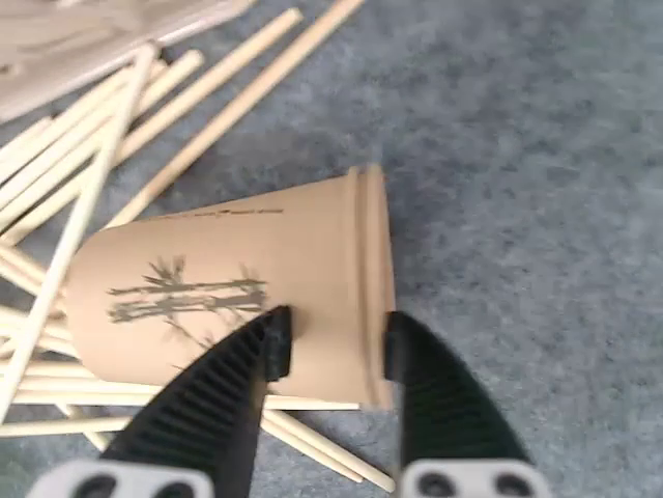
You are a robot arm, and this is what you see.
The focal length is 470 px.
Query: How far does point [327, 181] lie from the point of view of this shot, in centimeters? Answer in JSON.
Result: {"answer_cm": 15.9}
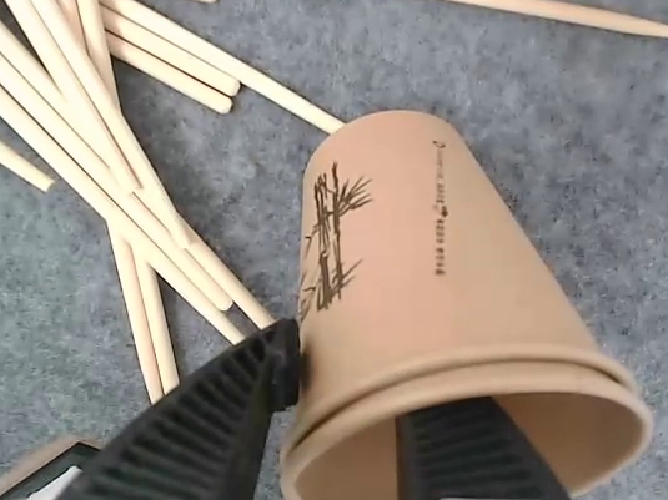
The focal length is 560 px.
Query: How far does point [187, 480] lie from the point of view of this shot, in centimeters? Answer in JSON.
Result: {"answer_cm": 8.5}
